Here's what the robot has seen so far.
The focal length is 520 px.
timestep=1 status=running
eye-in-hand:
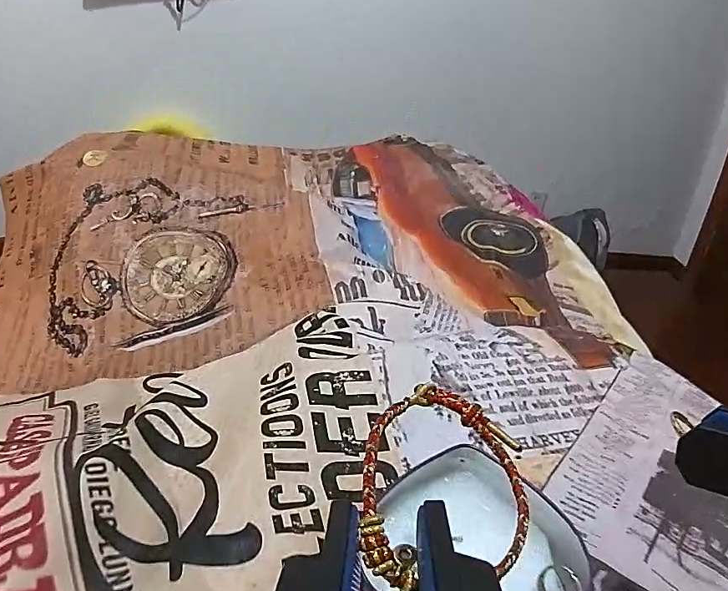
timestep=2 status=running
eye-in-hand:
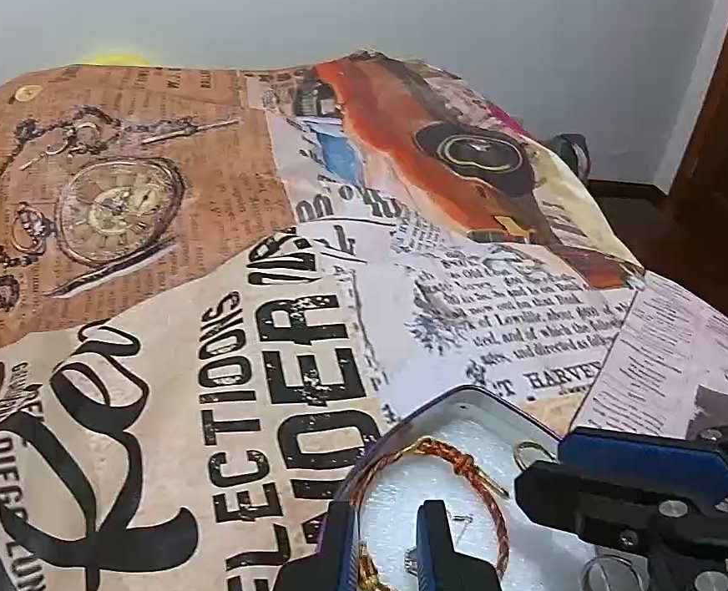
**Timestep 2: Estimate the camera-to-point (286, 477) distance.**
It's 17 cm away.

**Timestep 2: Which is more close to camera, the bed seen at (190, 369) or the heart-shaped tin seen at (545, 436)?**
The heart-shaped tin is the nearer one.

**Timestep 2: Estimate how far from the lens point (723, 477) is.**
Point (723, 477) sits about 11 cm away.

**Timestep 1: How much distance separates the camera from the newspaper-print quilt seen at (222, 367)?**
That's 35 cm.

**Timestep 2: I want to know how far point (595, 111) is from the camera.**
I'd estimate 169 cm.

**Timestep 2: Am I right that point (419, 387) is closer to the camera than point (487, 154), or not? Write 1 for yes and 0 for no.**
1

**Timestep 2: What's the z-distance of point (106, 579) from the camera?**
It's roughly 14 cm from the lens.

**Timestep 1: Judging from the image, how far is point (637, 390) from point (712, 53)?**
Estimated: 197 cm.

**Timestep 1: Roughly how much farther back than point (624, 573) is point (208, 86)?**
Point (208, 86) sits 107 cm further back.

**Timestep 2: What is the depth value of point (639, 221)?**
Its depth is about 185 cm.

